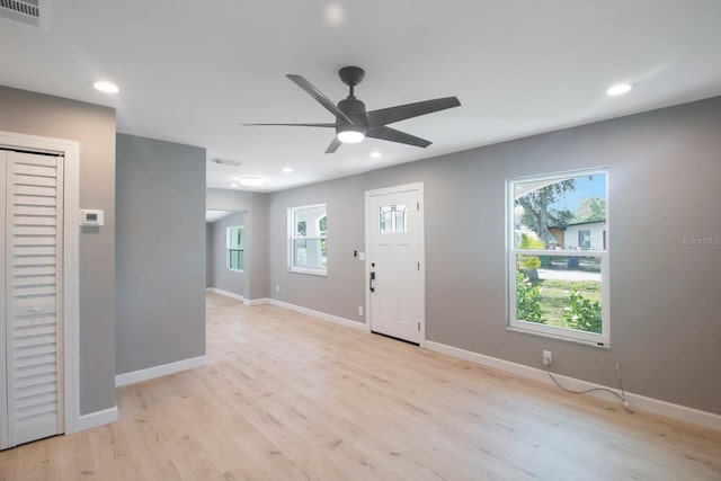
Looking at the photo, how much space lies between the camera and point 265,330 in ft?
16.9

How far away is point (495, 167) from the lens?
146 inches

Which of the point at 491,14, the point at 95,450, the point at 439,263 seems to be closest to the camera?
the point at 491,14

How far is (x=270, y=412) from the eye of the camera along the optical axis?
2732mm

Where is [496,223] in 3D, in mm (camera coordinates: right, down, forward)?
(1513, -188, 3703)

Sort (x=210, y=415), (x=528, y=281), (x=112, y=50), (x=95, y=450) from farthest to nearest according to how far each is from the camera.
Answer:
(x=528, y=281) → (x=210, y=415) → (x=95, y=450) → (x=112, y=50)

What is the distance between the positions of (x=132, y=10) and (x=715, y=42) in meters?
2.98

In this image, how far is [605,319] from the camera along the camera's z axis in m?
3.00

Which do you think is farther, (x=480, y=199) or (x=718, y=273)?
(x=480, y=199)

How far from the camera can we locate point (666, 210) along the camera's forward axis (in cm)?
269

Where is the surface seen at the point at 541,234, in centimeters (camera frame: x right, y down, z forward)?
(189, -6, 347)

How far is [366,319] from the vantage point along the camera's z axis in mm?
5145

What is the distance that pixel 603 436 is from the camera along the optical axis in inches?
94.1

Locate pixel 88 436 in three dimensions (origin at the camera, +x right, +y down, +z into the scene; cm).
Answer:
(-197, 142, 241)

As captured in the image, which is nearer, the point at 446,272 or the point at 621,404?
the point at 621,404

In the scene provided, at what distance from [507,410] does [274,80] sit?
311 centimetres

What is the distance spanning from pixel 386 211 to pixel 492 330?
217 cm

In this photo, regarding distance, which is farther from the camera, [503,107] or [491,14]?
[503,107]

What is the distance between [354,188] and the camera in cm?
539

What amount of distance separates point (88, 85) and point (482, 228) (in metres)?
3.73

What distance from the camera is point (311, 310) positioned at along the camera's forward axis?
616cm

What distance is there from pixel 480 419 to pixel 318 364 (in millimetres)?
1843

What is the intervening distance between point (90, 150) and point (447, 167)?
11.6 ft
